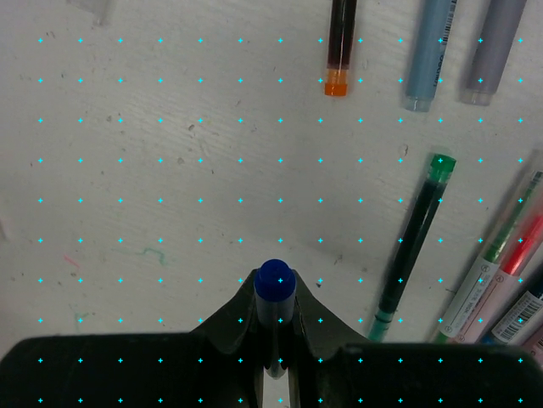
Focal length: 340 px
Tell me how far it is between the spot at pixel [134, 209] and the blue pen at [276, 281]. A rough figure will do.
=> 13 cm
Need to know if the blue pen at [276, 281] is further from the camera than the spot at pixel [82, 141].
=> No
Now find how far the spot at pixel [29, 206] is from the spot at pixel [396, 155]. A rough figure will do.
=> 21 cm
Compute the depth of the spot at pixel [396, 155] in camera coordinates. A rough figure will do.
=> 15 cm
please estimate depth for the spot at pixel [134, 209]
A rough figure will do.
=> 19 cm
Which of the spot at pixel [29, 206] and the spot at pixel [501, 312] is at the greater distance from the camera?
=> The spot at pixel [29, 206]
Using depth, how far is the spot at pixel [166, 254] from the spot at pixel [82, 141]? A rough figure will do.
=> 8 cm
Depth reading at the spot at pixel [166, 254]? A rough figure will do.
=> 20 cm
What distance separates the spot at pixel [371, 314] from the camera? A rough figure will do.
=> 19 cm
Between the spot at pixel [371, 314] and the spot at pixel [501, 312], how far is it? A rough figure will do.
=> 7 cm
